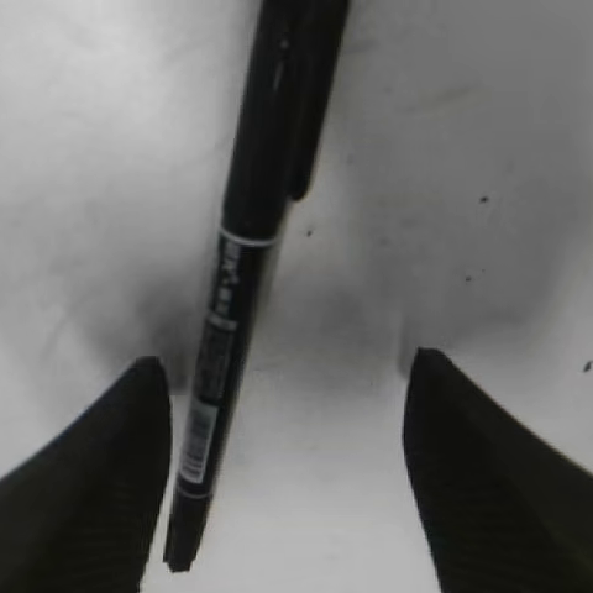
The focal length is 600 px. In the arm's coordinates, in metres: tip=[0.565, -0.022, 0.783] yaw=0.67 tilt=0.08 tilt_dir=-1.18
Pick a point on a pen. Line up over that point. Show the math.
Pen: at (251, 284)
Going straight down, the gripper lands at: (290, 369)
Error right in the image ≈ -0.007 m
Error up in the image ≈ 0.026 m
Image right, in the arm's axes = (cos(yaw), sin(yaw)) = (cos(0.67), sin(0.67)) = (0.784, 0.621)
Image up, in the arm's axes = (-sin(yaw), cos(yaw)) = (-0.621, 0.784)
Move = error right × image right + error up × image up = -0.007 × (0.784, 0.621) + 0.026 × (-0.621, 0.784) = (-0.022, 0.016) m
Goal = tip + move = (0.565, -0.022) + (-0.022, 0.016) = (0.543, -0.006) m
Length of the move = √((-0.022)² + 0.016²) = 0.027 m
Lined up already (within 0.02 m)? 0.027 ≥ 0.02, so no
